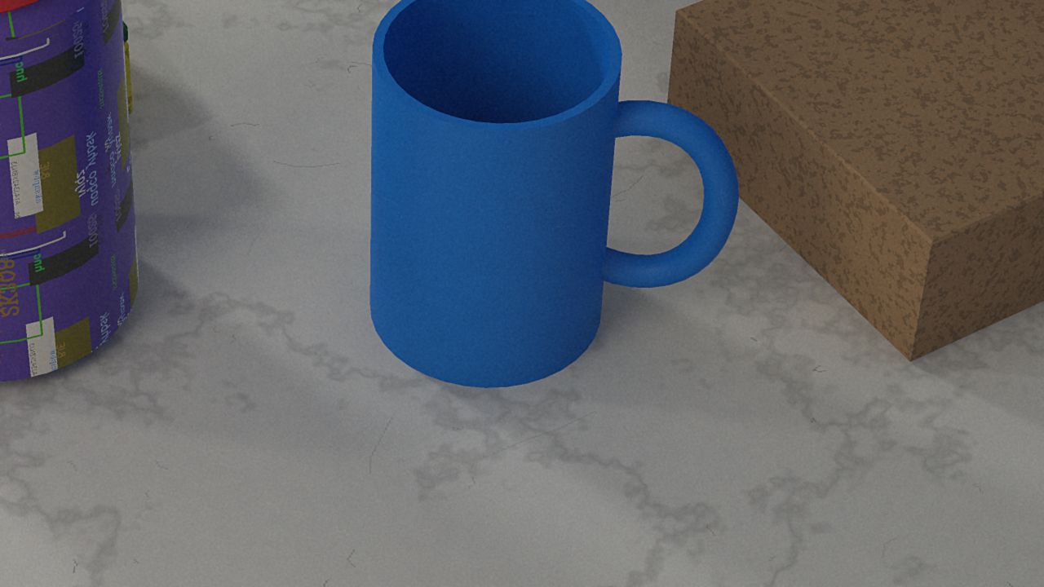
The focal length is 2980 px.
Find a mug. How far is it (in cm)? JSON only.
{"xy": [511, 196], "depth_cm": 81.8}
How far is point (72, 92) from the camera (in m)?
0.798
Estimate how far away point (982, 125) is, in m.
0.889
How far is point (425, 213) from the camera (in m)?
0.829
